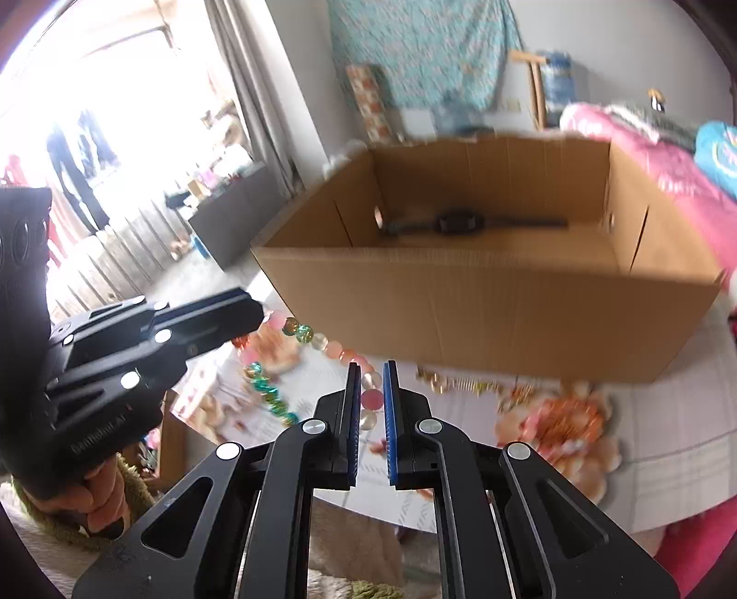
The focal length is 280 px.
camera range to pixel (178, 184) (mm) = 1924
depth to pixel (530, 286) (mm) = 119
pixel (178, 184) / pixel (397, 450) distance (mm) = 2795
less depth (pixel (406, 333) vs pixel (230, 259)) = pixel (406, 333)
